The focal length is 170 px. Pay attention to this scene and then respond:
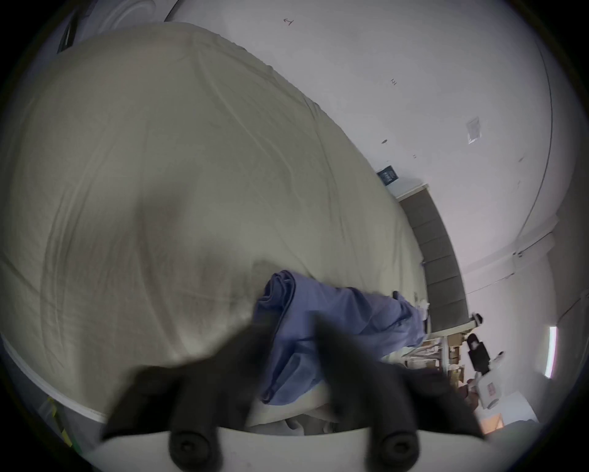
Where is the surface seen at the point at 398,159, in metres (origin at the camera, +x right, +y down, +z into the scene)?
(0.849, -0.630, 1.177)

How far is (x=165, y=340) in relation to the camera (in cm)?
9.3

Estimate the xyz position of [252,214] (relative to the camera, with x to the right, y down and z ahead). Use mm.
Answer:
(-51, -26, 204)

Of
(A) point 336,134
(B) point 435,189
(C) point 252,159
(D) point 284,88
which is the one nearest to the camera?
(C) point 252,159

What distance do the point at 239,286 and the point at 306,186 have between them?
23.7cm

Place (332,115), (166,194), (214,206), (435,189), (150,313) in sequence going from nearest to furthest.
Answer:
(150,313) → (166,194) → (214,206) → (332,115) → (435,189)

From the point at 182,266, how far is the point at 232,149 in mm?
173

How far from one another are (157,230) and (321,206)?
286 mm

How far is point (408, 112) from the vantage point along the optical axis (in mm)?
816

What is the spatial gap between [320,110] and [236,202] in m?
0.954

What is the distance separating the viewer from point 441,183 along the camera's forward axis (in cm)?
129.7

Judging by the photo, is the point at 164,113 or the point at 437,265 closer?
the point at 164,113

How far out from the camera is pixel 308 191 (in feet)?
1.077

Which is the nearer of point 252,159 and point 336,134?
point 252,159

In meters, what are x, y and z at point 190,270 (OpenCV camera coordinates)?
(-0.090, 0.029, 0.131)

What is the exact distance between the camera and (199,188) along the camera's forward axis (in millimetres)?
156

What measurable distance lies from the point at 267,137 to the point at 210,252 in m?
0.249

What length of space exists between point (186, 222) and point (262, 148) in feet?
0.642

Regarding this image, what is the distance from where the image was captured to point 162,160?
0.437 feet

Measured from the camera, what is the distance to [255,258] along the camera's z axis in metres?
0.186

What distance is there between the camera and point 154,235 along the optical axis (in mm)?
116

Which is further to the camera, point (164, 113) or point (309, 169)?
point (309, 169)

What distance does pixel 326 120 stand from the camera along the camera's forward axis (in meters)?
0.789
